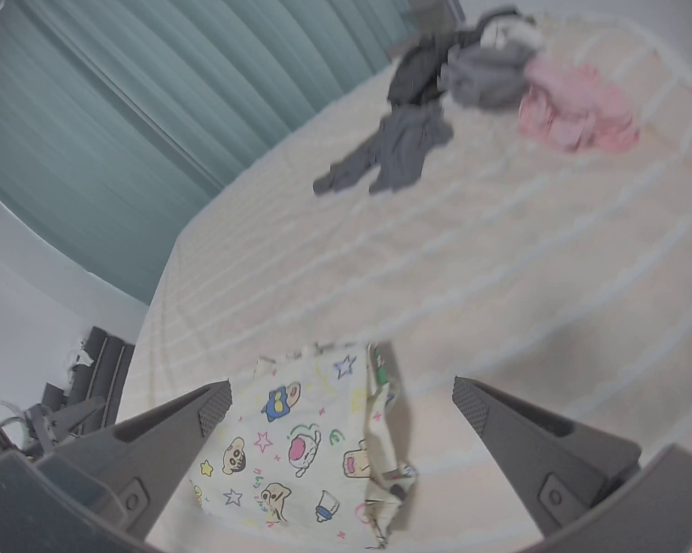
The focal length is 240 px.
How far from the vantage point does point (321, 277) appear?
1.251 feet

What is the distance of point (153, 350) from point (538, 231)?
98.4 cm

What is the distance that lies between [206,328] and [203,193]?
52.12 inches

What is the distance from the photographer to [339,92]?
1174mm

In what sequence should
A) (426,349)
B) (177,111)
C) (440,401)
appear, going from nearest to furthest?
(440,401)
(426,349)
(177,111)

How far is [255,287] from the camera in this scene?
0.476 m

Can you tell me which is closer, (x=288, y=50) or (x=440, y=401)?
(x=440, y=401)

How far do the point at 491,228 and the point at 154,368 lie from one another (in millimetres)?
870

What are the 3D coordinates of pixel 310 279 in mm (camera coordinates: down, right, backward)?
(5, -58, -393)

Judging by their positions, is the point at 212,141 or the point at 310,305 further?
the point at 212,141

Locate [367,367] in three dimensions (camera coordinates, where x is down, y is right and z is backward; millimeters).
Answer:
(87, 21, -219)

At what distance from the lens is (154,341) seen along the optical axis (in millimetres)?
658

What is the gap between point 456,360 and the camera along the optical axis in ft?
0.716

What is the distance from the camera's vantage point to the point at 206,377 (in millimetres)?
409

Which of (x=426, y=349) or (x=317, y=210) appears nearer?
(x=426, y=349)

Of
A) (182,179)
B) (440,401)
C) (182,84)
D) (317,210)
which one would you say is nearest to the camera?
(440,401)

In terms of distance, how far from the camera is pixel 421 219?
13.06 inches

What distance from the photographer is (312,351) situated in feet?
0.887

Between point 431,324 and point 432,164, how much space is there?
0.924 feet

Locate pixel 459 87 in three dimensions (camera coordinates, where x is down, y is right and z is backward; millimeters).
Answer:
(-377, 235, -371)

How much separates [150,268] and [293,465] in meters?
2.336

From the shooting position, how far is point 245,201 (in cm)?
82.2

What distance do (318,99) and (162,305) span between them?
1.349m
